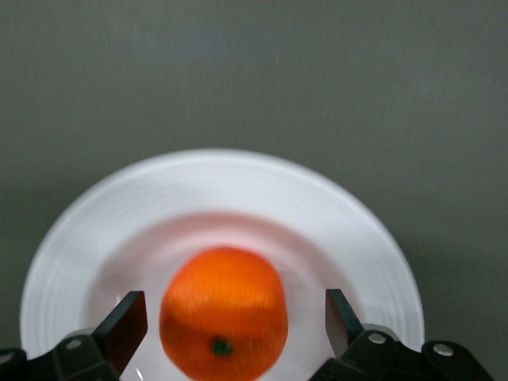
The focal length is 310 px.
(1) Which way in the onboard image, up or down, gets the tool pointing at the plate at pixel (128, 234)?
A: down
B: up
Solution: B
(2) what's the side-to-side gap from the fingers to the orange
Solution: Left 0.004 metres
(3) What's the horizontal offset of the plate from the tool tip in this view?
A: left 0.059 metres
B: right 0.059 metres
Solution: A
